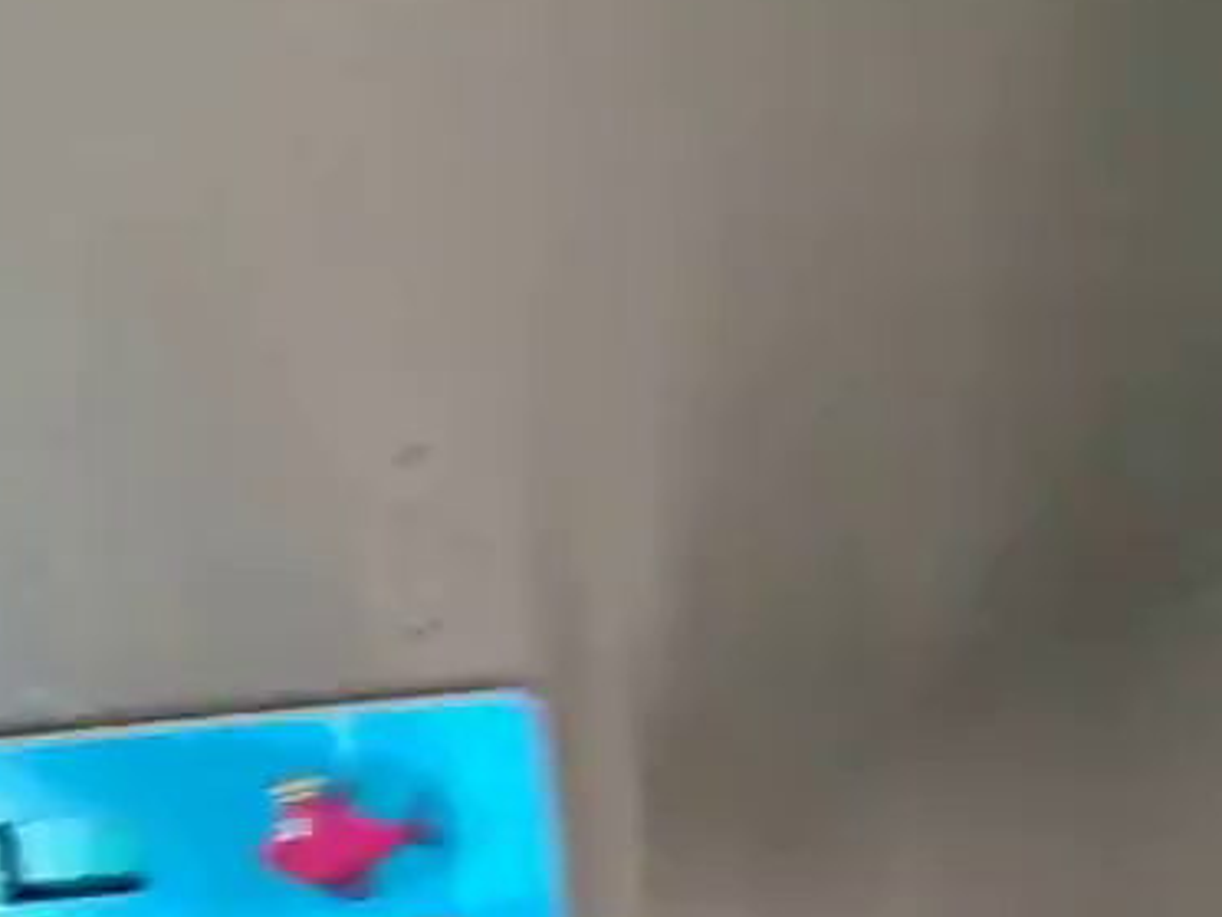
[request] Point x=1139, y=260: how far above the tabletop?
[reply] 0.0 inches
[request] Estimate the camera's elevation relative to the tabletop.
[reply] 8.1 inches
